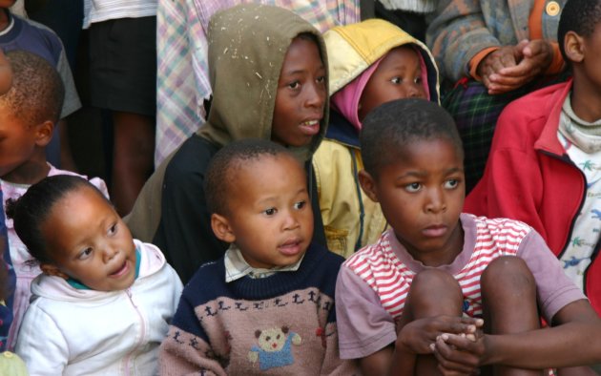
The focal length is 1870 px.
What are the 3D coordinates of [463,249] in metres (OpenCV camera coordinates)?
(0.47, 0.18, 5.41)

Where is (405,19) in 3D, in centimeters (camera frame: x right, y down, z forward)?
(48, -76, 843)

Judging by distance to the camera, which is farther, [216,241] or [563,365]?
[216,241]

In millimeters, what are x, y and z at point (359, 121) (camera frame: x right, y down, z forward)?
(228, -258, 7266)

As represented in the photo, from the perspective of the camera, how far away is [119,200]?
27.3ft

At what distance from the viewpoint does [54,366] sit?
5566mm

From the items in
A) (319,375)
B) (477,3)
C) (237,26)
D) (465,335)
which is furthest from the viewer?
(477,3)

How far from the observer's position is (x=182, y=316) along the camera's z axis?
225 inches

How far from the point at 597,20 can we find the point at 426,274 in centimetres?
175

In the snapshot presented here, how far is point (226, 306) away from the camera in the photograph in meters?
5.64

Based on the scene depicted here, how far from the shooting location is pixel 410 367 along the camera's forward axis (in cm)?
488

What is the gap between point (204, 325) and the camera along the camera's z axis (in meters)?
5.64

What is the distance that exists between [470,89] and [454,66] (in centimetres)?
30

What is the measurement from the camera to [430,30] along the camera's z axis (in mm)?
8180

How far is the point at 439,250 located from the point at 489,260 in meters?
0.15

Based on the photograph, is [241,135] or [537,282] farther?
[241,135]

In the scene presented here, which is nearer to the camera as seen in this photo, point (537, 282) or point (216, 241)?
point (537, 282)

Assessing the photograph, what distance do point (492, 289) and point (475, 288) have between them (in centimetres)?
44

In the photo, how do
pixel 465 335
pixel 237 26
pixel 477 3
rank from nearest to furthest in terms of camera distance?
pixel 465 335, pixel 237 26, pixel 477 3

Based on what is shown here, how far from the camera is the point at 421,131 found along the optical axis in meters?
5.32

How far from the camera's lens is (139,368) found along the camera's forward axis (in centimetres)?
595

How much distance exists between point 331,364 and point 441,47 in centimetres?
270

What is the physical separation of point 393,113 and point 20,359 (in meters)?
1.30
